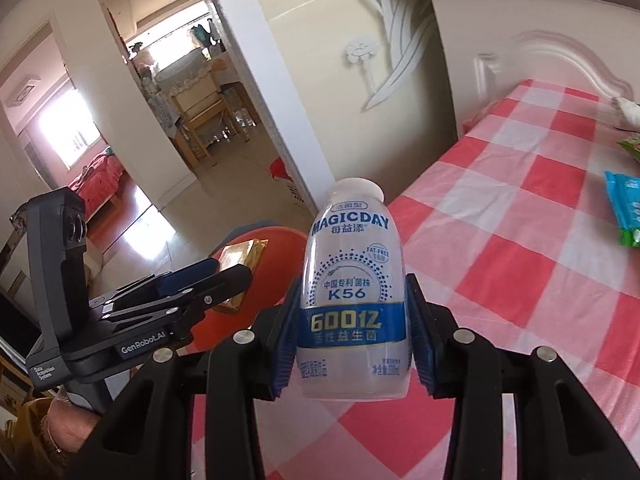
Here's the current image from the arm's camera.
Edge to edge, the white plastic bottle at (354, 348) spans 3.8 cm.
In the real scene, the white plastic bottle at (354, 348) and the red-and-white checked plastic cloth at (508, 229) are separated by 16.4 cm, point to point.
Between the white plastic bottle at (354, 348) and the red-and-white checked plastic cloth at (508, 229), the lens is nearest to the white plastic bottle.
